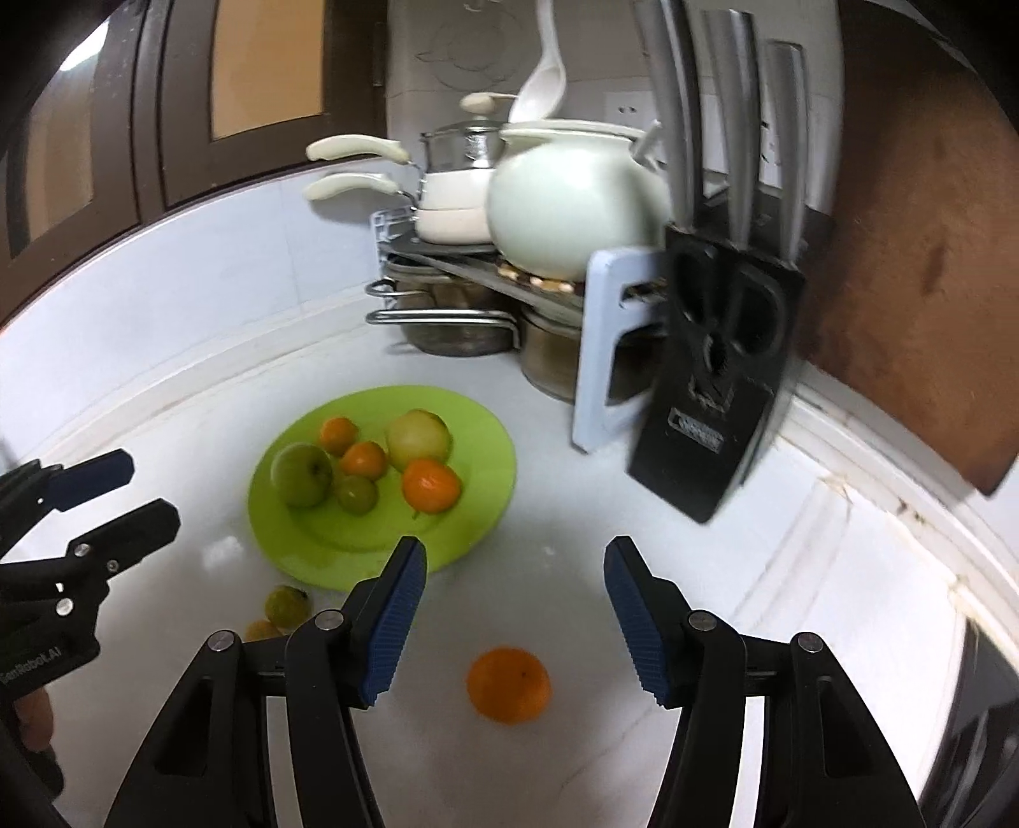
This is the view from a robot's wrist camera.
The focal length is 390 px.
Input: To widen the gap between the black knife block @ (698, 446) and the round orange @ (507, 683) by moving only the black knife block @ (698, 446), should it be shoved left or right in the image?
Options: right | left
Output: right
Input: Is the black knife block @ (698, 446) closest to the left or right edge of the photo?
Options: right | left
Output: right
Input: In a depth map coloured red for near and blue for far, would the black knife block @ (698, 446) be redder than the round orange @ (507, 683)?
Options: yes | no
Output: no
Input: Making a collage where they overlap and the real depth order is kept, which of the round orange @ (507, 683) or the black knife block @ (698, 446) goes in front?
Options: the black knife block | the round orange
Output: the round orange
